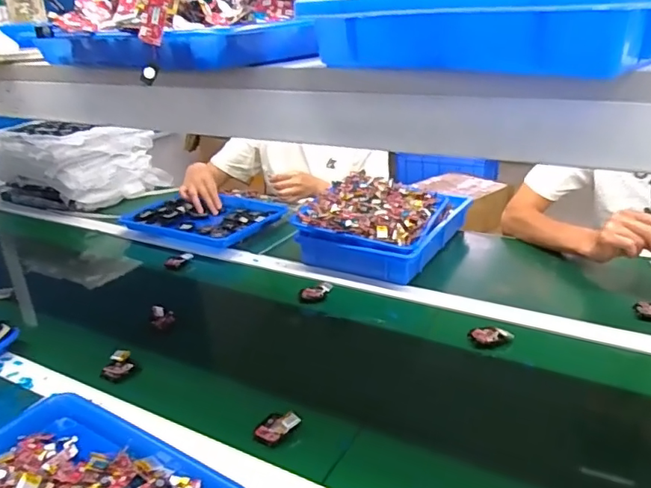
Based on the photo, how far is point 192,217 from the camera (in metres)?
1.179

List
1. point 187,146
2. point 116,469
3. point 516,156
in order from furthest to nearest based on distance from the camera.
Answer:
point 187,146
point 116,469
point 516,156

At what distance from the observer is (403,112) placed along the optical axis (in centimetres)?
36.1

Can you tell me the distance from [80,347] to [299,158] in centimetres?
90.2

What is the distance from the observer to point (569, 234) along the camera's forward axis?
3.025ft

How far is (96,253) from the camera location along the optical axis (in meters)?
1.426

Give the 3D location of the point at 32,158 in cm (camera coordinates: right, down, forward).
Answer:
(-67.4, -19.8, 123.5)

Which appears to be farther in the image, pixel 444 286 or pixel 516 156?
pixel 444 286

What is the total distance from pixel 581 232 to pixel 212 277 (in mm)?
684

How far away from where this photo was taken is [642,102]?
0.289 meters

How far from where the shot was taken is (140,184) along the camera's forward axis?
1.392 m

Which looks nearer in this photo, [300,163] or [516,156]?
[516,156]

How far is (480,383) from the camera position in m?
1.385

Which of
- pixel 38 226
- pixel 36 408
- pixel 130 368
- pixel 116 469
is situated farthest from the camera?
pixel 38 226

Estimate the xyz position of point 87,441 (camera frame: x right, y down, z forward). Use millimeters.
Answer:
(-270, 225, 610)

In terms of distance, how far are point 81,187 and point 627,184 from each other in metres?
1.190

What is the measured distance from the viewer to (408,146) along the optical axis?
1.244 feet

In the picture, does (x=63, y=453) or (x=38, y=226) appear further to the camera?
(x=38, y=226)

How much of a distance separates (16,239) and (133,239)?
1.500ft

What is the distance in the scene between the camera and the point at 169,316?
835 millimetres

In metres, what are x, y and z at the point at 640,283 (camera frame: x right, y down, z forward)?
(0.594, 0.074, 0.994)

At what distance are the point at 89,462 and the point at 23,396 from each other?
0.217m

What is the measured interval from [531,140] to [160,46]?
243mm
